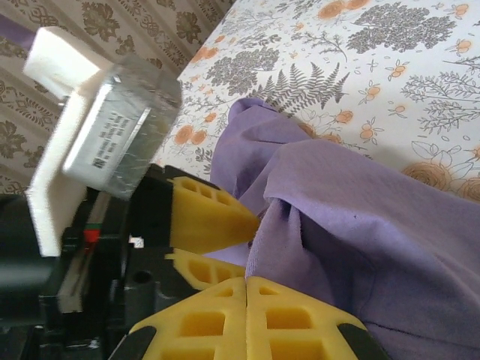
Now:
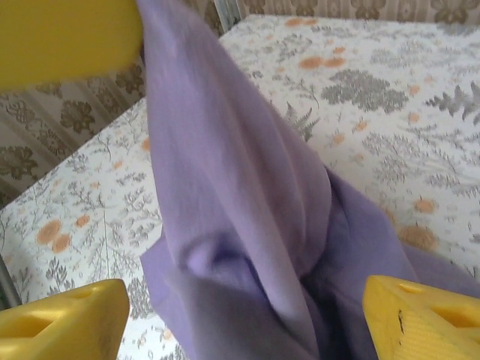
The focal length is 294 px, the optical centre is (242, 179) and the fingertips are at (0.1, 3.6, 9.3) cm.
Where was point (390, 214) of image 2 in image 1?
[445, 169]
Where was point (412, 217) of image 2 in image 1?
[472, 168]
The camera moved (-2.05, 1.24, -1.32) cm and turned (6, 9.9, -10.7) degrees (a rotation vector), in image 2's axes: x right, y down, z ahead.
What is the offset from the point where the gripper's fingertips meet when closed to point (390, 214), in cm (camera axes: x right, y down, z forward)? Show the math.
In image 1: (445, 169)
Lens distortion: small
Corrected for the turn = (445, 169) rotated by (-6, -9.9, 10.7) degrees = (375, 229)
Parallax in x = 375 - 390 = -15 px
Pixels from centre = 375 - 242 = 133 px
Depth = (focal length * move right - pixels from centre * move ahead) / parallax = (294 * (-2.05) - 133 * (-1.32)) / (-15) = (-602.7 - (-175.56)) / (-15) = -427.14 / (-15) = 28.5 cm
Right of the camera ≈ 14.5 cm
Down from the camera ≈ 3.4 cm
From the fingertips = (right, down, depth) - fingertips = (14.5, 3.4, 28.5) - (0.1, 3.6, 9.3) = (14.4, -0.2, 19.2) cm
Between the fingers? no
